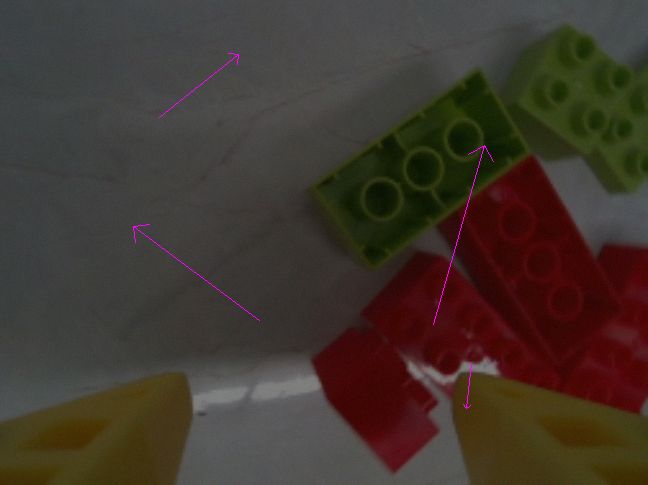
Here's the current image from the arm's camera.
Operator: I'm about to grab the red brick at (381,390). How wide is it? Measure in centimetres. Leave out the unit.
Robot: 2.4
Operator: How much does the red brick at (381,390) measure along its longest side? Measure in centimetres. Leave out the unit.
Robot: 4.2
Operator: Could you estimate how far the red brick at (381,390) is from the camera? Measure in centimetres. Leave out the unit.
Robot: 11.3
